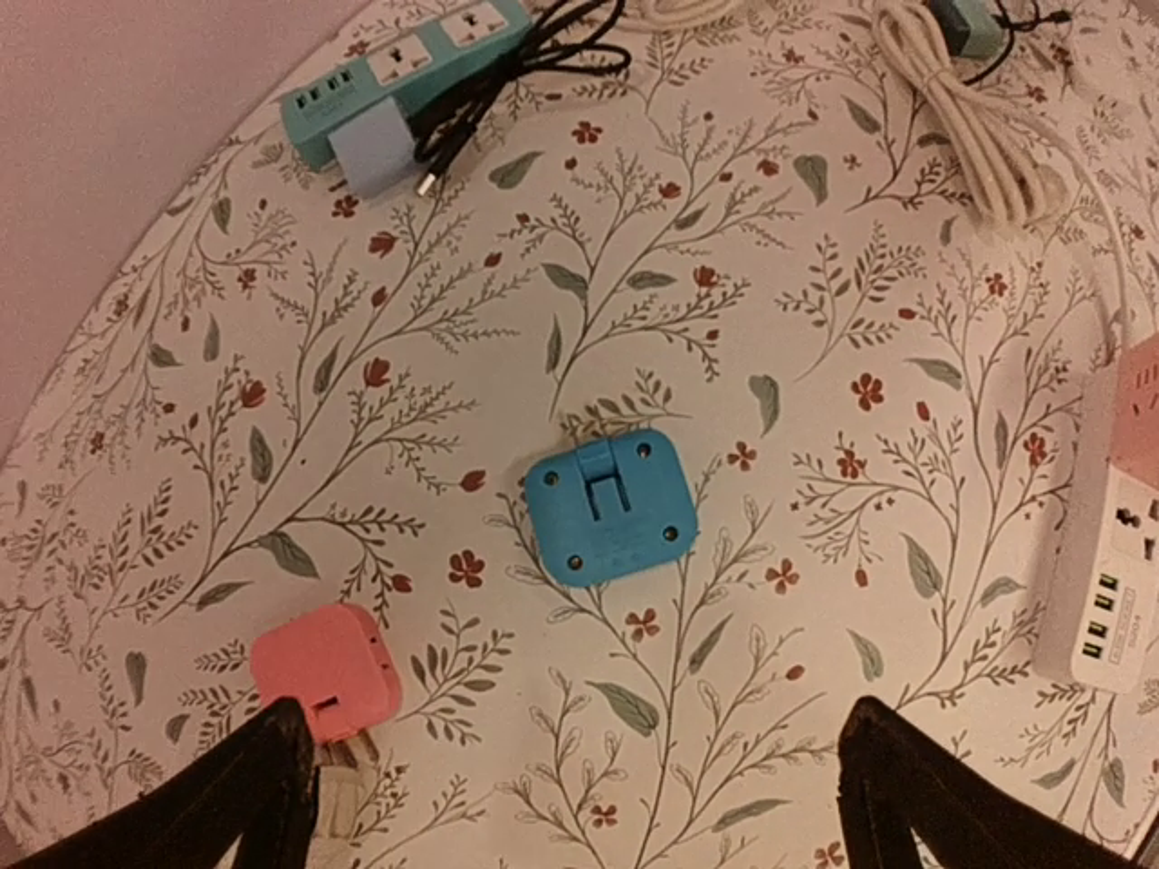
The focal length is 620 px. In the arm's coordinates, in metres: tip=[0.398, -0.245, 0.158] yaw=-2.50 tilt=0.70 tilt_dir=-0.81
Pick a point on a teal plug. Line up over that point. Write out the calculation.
Teal plug: pixel (448, 49)
Spot straight below the gripper: (613, 649)
Offset right in the image ≈ -0.088 m
Offset up in the image ≈ 0.315 m
Image right, in the arm's axes = (cos(yaw), sin(yaw)) = (cos(-2.50), sin(-2.50)) = (-0.801, -0.598)
Image up, in the arm's axes = (-sin(yaw), cos(yaw)) = (0.598, -0.801)
Move = offset right · image right + offset up · image up = -0.088 · (-0.801, -0.598) + 0.315 · (0.598, -0.801) = (0.259, -0.200) m
New position = tip + move = (0.398, -0.245) + (0.259, -0.200) = (0.657, -0.445) m
Length of the move = √(0.259² + (-0.200)²) = 0.327 m
Lined up before the move (within 0.02 m)? 0.327 ≥ 0.02, so no
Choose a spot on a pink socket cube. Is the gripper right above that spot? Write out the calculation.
Pink socket cube: pixel (328, 659)
Spot straight below the gripper: (613, 649)
Offset right in the image ≈ -0.122 m
Offset up in the image ≈ -0.010 m
Image right, in the arm's axes = (cos(yaw), sin(yaw)) = (cos(-2.50), sin(-2.50)) = (-0.801, -0.598)
Image up, in the arm's axes = (-sin(yaw), cos(yaw)) = (0.598, -0.801)
Move = offset right · image right + offset up · image up = -0.122 · (-0.801, -0.598) + (-0.010) · (0.598, -0.801) = (0.092, 0.081) m
New position = tip + move = (0.398, -0.245) + (0.092, 0.081) = (0.490, -0.164) m
Length of the move = √(0.092² + 0.081²) = 0.123 m
Lined up (within 0.02 m)? 0.123 ≥ 0.02, so no
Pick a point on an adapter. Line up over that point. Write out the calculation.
Adapter: pixel (1100, 605)
Spot straight below the gripper: (613, 649)
Offset right in the image ≈ 0.219 m
Offset up in the image ≈ 0.002 m
Image right, in the arm's axes = (cos(yaw), sin(yaw)) = (cos(-2.50), sin(-2.50)) = (-0.801, -0.598)
Image up, in the arm's axes = (-sin(yaw), cos(yaw)) = (0.598, -0.801)
Move = offset right · image right + offset up · image up = 0.219 · (-0.801, -0.598) + 0.002 · (0.598, -0.801) = (-0.174, -0.133) m
New position = tip + move = (0.398, -0.245) + (-0.174, -0.133) = (0.224, -0.378) m
Length of the move = √((-0.174)² + (-0.133)²) = 0.219 m
Lined up before the move (within 0.02 m)? 0.219 ≥ 0.02, so no
